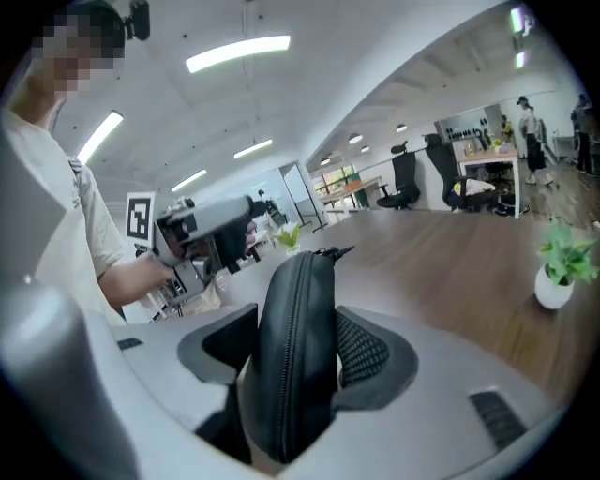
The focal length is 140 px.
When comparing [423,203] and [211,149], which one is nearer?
[423,203]

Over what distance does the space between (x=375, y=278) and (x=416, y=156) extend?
7.441 ft

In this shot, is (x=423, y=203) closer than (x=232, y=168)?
Yes

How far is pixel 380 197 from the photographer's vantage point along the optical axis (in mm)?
2588

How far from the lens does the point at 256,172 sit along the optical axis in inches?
200.51

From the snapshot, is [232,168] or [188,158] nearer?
[188,158]

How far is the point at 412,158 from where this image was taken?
1469 millimetres

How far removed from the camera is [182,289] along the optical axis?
0.161 metres

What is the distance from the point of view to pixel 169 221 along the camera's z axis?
0.128m

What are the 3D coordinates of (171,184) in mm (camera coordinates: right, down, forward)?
(-4971, -2084, 4263)

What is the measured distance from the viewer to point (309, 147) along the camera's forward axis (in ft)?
14.269

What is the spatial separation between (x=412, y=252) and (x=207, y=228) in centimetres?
39.9

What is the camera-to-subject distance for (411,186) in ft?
5.202

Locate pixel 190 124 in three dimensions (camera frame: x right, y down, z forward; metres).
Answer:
(-2.596, -2.748, 2.381)

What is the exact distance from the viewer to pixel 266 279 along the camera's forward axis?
1.598ft

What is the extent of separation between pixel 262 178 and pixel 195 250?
18.324 feet

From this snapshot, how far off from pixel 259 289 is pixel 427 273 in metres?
0.449

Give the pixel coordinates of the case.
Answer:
(297, 308)
